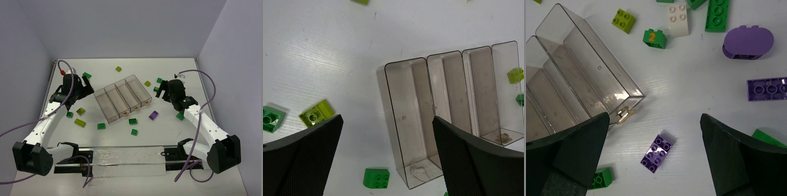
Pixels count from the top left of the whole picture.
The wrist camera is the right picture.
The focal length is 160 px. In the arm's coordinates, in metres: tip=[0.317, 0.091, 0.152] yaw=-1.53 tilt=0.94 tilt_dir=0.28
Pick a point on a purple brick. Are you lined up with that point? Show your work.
Purple brick: at (657, 153)
Going straight down, the gripper lands at: (682, 109)
Error right in the image ≈ -0.041 m
Error up in the image ≈ -0.075 m
Image right, in the arm's axes = (cos(yaw), sin(yaw)) = (cos(-1.53), sin(-1.53)) = (0.041, -0.999)
Image up, in the arm's axes = (-sin(yaw), cos(yaw)) = (0.999, 0.041)
Move = error right × image right + error up × image up = -0.041 × (0.041, -0.999) + (-0.075) × (0.999, 0.041) = (-0.077, 0.038) m
Goal = tip + move = (0.317, 0.091) + (-0.077, 0.038) = (0.240, 0.129) m
Distance to move = √((-0.077)² + 0.038²) = 0.086 m
Lined up (within 0.02 m)? 0.086 ≥ 0.02, so no
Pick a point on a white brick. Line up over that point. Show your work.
White brick: at (678, 14)
Going straight down, the gripper lands at: (682, 109)
Error right in the image ≈ -0.003 m
Error up in the image ≈ 0.158 m
Image right, in the arm's axes = (cos(yaw), sin(yaw)) = (cos(-1.53), sin(-1.53)) = (0.041, -0.999)
Image up, in the arm's axes = (-sin(yaw), cos(yaw)) = (0.999, 0.041)
Move = error right × image right + error up × image up = -0.003 × (0.041, -0.999) + 0.158 × (0.999, 0.041) = (0.158, 0.009) m
Goal = tip + move = (0.317, 0.091) + (0.158, 0.009) = (0.475, 0.100) m
Distance to move = √(0.158² + 0.009²) = 0.158 m
Lined up before the move (within 0.02 m)? 0.158 ≥ 0.02, so no
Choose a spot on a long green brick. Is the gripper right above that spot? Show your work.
Long green brick: at (717, 15)
Going straight down, the gripper lands at: (682, 109)
Error right in the image ≈ 0.060 m
Error up in the image ≈ 0.152 m
Image right, in the arm's axes = (cos(yaw), sin(yaw)) = (cos(-1.53), sin(-1.53)) = (0.041, -0.999)
Image up, in the arm's axes = (-sin(yaw), cos(yaw)) = (0.999, 0.041)
Move = error right × image right + error up × image up = 0.060 × (0.041, -0.999) + 0.152 × (0.999, 0.041) = (0.154, -0.054) m
Goal = tip + move = (0.317, 0.091) + (0.154, -0.054) = (0.471, 0.037) m
Distance to move = √(0.154² + (-0.054)²) = 0.163 m
Lined up (within 0.02 m)? 0.163 ≥ 0.02, so no
